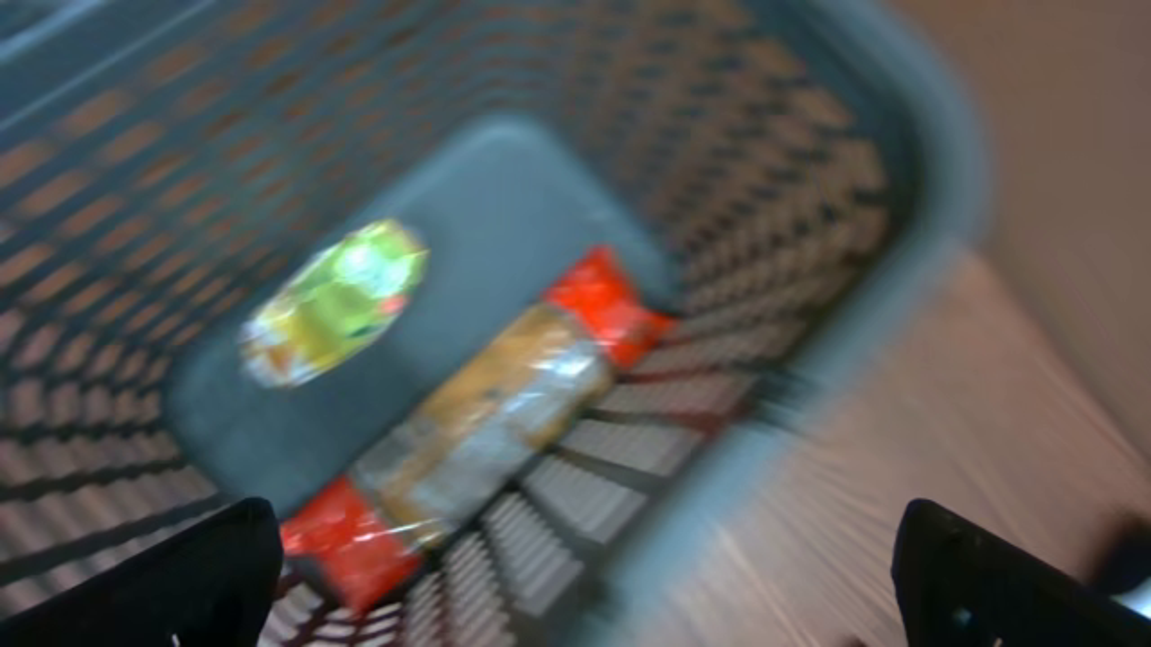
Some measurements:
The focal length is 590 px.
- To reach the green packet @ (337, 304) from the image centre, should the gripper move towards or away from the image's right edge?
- away from
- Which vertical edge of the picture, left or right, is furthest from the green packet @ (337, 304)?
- right
